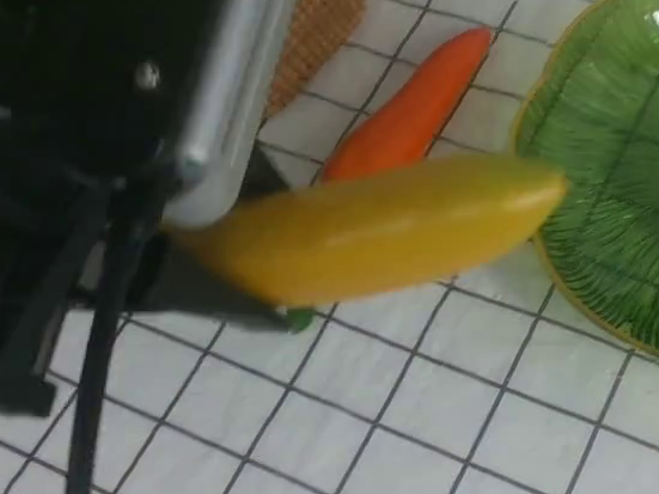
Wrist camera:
**Question:** Need depth of pixel x=103, y=488 from the camera.
**Answer:** 0.515 m from the camera.

**Question:** From the viewpoint of this shot, is pixel x=453, y=111 under 1 m away?
**Answer:** yes

**Question:** Which of pixel x=600, y=67 and pixel x=123, y=101 is at the front, depth-wise?
**Answer:** Closer: pixel x=123, y=101

**Question:** closer to camera: pixel x=634, y=202 or pixel x=364, y=61?
**Answer:** pixel x=634, y=202

**Question:** what depth is pixel x=35, y=135 at
**Answer:** 0.272 m, roughly.

**Question:** Distance, pixel x=634, y=202 to pixel x=600, y=67?
**Answer:** Around 0.077 m.

